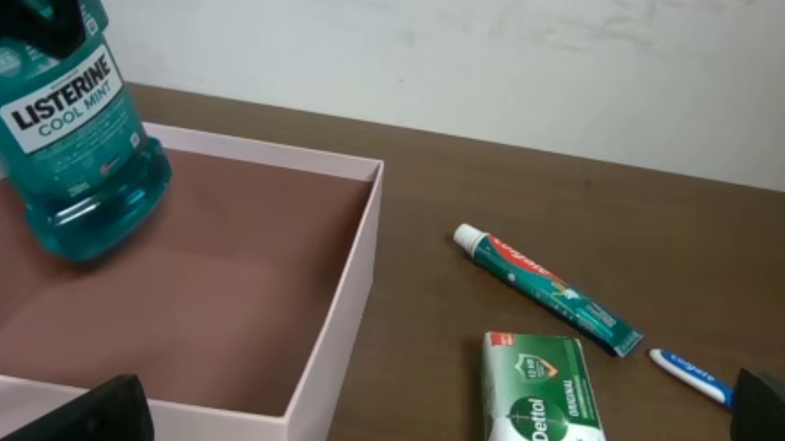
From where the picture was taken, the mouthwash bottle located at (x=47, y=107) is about 24.6 cm away.
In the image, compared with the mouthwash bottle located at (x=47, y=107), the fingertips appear lower.
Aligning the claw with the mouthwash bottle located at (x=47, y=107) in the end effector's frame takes 16.5 cm to the left and 0.3 cm up.
